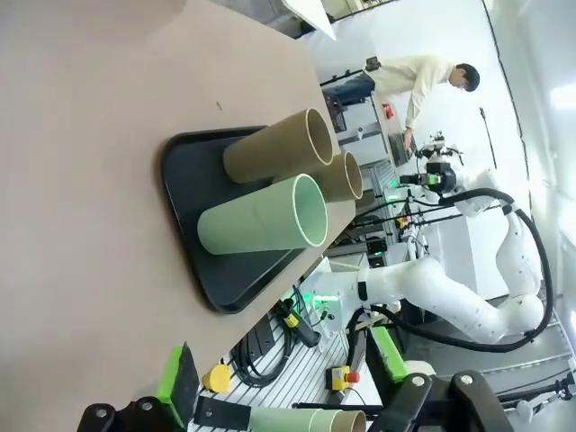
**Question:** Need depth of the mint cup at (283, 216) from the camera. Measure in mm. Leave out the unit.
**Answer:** 350

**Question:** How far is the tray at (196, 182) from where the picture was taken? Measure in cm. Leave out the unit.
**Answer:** 44.7

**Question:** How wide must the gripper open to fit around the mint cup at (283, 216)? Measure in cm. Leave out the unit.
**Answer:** 7.1

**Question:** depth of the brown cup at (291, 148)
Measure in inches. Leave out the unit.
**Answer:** 17.1

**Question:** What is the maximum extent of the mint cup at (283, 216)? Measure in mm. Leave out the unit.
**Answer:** 170

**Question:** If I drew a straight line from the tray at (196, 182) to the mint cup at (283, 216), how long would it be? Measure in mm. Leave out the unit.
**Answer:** 164

